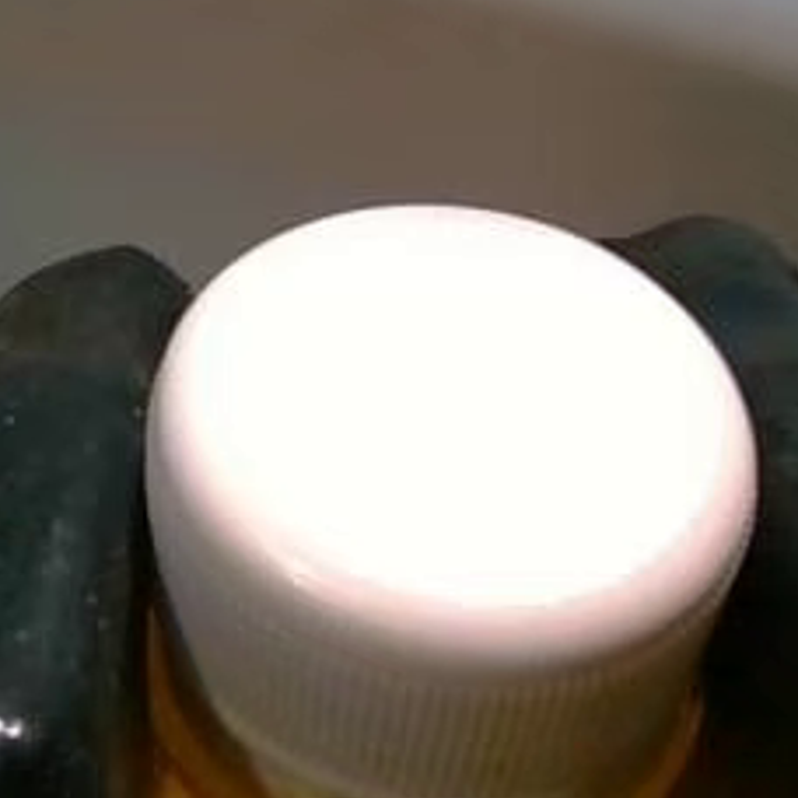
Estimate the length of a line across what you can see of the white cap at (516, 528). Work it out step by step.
True size ≈ 2.7 cm
Edge pixels: (155, 528), (747, 528)
Size in pixels = 747 - 155 = 592 px
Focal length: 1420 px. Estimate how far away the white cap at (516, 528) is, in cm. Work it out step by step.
Distance = focal length * true size / size in pixels = 1420 * 2.7 / 592 = 6.5 cm
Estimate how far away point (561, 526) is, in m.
0.062
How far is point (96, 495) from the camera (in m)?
0.065
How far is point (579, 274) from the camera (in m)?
0.074
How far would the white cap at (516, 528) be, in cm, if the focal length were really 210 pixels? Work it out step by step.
Distance = focal length * true size / size in pixels = 210 * 2.7 / 592 = 1.0 cm
